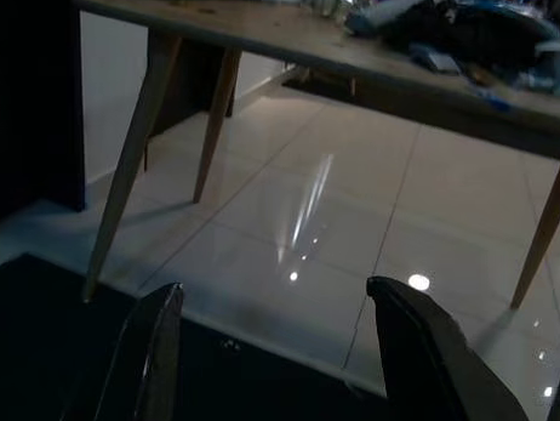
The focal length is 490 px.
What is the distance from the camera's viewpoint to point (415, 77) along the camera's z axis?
74.9 cm

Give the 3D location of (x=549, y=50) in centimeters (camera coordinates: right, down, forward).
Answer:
(41.6, -24.7, 81.3)

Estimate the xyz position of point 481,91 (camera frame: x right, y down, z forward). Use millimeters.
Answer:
(287, -169, 741)

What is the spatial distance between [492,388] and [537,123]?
28.49 inches

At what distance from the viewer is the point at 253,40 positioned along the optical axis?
0.785 meters

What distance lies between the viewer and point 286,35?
33.53 inches

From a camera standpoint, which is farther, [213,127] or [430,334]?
[213,127]

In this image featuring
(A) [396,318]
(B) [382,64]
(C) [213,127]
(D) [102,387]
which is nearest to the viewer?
(D) [102,387]

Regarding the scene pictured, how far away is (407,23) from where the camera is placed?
87.0 cm

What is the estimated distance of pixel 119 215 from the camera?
1.097m

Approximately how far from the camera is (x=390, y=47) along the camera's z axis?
91.0 cm

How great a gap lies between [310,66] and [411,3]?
28.1 cm

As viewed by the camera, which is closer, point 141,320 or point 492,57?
point 141,320

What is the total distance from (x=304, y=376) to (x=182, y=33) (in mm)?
765

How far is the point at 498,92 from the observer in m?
0.747

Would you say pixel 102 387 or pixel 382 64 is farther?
pixel 382 64

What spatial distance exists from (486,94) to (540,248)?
76.8 cm

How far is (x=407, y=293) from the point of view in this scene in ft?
0.332

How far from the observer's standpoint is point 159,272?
1.341 metres

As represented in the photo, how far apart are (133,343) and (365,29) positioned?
3.149 feet

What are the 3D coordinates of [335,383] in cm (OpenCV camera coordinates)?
(12.3, 39.1, 112.2)

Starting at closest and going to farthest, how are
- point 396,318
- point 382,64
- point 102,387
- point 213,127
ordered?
point 102,387, point 396,318, point 382,64, point 213,127

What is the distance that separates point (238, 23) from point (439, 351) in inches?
34.45
